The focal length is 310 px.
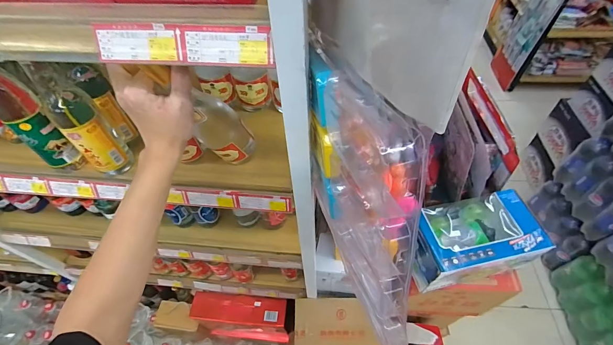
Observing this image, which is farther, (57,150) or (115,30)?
(57,150)

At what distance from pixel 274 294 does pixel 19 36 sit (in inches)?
36.55

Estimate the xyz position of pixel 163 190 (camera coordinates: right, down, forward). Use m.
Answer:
(-0.195, 0.025, 0.416)

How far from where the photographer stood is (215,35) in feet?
1.005

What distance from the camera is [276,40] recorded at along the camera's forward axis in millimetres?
286

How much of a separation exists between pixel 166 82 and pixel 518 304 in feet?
6.361

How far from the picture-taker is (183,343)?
4.594 feet

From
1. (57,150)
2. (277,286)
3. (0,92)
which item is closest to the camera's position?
(0,92)

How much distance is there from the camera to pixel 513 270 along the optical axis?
0.815 meters

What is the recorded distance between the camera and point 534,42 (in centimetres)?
220.1

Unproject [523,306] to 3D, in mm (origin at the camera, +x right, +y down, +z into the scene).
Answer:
(1120, 691, 1580)

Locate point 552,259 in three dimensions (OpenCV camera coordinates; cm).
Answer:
(127.7, 45.0, 159.0)

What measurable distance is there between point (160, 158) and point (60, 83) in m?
0.215

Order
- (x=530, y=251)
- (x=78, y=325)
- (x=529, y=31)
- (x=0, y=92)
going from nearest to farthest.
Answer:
(x=78, y=325)
(x=0, y=92)
(x=530, y=251)
(x=529, y=31)

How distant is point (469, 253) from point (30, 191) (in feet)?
3.036

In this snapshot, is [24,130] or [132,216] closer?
[132,216]

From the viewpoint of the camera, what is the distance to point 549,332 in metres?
1.505

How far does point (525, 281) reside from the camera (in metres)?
1.629

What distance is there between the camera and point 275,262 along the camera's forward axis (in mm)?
787

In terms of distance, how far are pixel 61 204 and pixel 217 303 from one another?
60.9 centimetres

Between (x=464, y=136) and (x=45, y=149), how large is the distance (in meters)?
0.783

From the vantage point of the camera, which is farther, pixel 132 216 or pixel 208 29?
pixel 132 216

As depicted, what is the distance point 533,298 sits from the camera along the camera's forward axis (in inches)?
62.71
